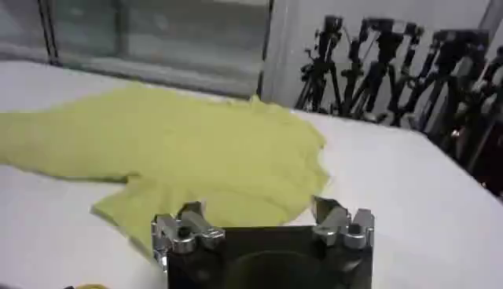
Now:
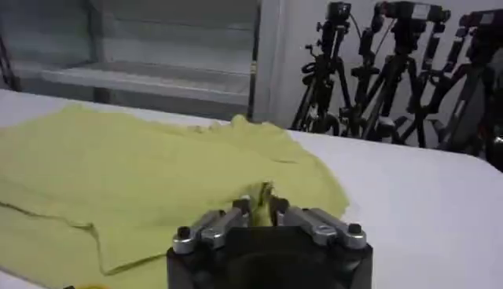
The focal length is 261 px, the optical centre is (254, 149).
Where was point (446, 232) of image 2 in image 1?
[384, 159]
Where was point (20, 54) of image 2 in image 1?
[65, 43]
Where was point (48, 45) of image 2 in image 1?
[85, 37]
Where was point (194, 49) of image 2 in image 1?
[209, 48]
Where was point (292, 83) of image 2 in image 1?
[292, 82]
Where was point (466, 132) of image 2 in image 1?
[432, 126]
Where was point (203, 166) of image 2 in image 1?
[239, 121]
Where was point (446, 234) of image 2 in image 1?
[384, 160]
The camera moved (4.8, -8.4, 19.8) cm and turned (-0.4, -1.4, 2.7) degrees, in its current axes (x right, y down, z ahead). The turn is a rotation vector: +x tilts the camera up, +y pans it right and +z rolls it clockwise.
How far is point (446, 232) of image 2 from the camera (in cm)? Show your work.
Same point in image 1: (384, 159)
Lens distortion: small
With the camera's turn undone = (384, 159) rotated by (0.4, 1.4, -2.7) degrees = (392, 151)
Parallax in y = 151 - 232 = -81 px
Pixels from centre = 151 - 149 = 2 px
Depth = (focal length * move down - pixels from centre * move ahead) / parallax = (261 * (-8.4) - 2 * 19.8) / (-81) = (-2192.4 - 39.6) / (-81) = -2232 / (-81) = 27.6 cm
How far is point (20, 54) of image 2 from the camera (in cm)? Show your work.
Same point in image 1: (65, 43)
Lens distortion: small
With the camera's turn undone = (65, 43) rotated by (0.4, 1.4, -2.7) degrees = (69, 51)
Parallax in x = 69 - 20 = 49 px
Pixels from centre = 69 - 254 = -185 px
Depth = (focal length * move right - pixels from centre * move ahead) / parallax = (261 * 4.8 - (-185) * 19.8) / 49 = (1252.8 - (-3663)) / 49 = 4915.8 / 49 = 100.3 cm
